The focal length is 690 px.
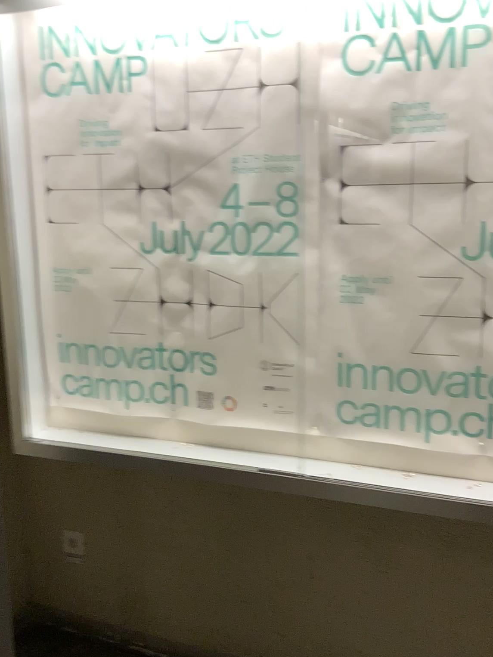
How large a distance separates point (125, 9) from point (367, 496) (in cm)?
151

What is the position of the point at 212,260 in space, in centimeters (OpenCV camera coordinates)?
(-10, -20, 200)

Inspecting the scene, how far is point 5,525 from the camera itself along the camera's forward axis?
8.13 ft

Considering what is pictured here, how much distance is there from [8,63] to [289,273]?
1107 mm

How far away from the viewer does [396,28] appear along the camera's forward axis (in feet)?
5.57

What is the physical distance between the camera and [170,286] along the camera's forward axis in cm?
206

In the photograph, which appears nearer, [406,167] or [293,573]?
[406,167]

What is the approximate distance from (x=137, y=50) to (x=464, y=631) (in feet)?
6.20

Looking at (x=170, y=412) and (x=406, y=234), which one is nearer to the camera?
(x=406, y=234)

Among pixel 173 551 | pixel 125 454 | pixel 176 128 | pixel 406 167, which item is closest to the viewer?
pixel 406 167

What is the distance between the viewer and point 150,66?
1.95 metres

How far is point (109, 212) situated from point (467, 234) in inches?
41.1

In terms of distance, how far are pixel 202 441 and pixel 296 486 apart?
336mm

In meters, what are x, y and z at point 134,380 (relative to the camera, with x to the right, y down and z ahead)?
(-0.35, 0.16, 2.17)

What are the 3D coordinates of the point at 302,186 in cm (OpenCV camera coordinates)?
(15, -39, 186)

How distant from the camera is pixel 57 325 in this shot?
2232 millimetres

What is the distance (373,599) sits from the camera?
2055 millimetres

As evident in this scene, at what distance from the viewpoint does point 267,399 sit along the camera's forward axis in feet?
6.62

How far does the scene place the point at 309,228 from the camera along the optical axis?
6.15 ft

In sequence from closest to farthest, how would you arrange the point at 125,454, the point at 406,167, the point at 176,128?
the point at 406,167 → the point at 176,128 → the point at 125,454

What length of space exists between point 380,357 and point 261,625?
0.98 metres

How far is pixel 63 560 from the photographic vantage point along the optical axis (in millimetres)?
2468
